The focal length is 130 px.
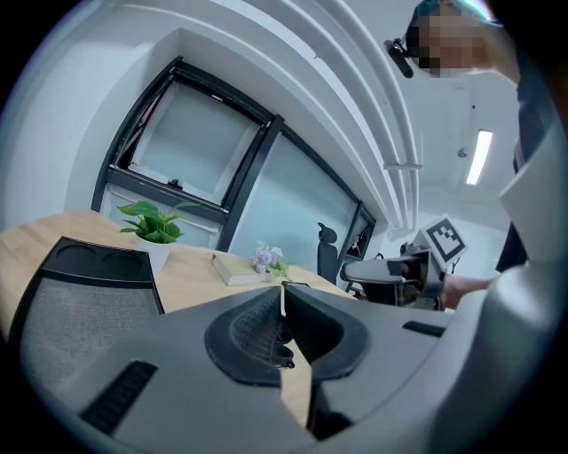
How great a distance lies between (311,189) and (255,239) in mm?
779

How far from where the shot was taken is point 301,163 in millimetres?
1241

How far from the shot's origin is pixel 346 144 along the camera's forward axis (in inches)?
42.21

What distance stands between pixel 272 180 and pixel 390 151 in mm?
1189

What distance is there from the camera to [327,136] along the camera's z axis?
0.956 metres

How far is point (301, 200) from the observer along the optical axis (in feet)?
4.395

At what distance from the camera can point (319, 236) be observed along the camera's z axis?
46.88 inches

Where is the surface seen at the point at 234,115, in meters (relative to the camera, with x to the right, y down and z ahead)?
(-0.373, -0.836, 0.828)

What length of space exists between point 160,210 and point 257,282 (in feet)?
2.466

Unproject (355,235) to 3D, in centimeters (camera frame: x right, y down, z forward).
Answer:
(142.5, 22.2, 246.0)

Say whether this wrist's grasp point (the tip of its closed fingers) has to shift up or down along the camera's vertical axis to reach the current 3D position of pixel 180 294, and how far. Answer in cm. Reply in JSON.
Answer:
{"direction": "down", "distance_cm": 12.0}

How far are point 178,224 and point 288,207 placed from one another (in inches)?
36.14

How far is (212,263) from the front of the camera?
48.8 cm

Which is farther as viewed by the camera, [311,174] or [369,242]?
[369,242]

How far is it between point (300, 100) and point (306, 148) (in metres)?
0.486

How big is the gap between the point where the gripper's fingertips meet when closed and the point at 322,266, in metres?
0.956

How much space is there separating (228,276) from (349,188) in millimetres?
1827

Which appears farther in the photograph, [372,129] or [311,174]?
[311,174]

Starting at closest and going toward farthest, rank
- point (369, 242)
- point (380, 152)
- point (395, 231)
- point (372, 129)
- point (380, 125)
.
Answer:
point (380, 125)
point (372, 129)
point (380, 152)
point (369, 242)
point (395, 231)

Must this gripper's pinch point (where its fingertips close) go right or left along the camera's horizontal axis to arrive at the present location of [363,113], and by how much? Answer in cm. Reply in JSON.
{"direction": "right", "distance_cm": 61.0}

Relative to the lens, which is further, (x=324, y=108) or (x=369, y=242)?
(x=369, y=242)

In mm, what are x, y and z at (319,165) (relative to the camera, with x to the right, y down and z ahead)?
(392, -635, 1346)

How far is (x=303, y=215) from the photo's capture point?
1.393 metres

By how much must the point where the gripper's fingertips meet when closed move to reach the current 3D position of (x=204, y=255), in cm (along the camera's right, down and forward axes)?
(-34.7, 8.3, 41.0)

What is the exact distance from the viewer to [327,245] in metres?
1.145

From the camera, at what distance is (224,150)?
88.6cm

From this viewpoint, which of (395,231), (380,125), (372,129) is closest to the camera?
(380,125)
